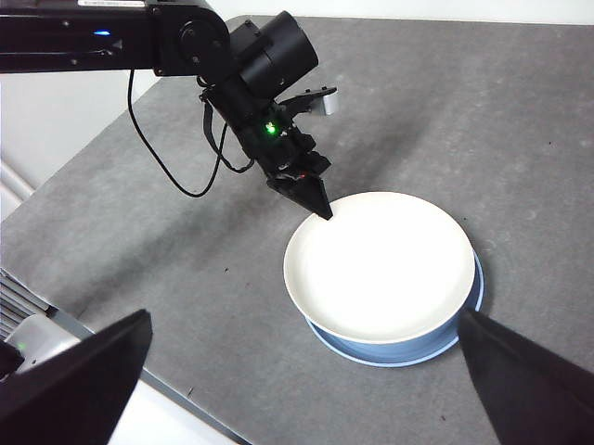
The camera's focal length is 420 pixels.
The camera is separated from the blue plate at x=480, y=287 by 44.5 cm.
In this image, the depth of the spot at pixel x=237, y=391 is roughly 45.2 cm.
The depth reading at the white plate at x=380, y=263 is 47.9 cm.
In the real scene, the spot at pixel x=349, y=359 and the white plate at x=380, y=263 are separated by 11.1 cm, point to point.
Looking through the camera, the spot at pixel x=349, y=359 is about 44.4 cm away.
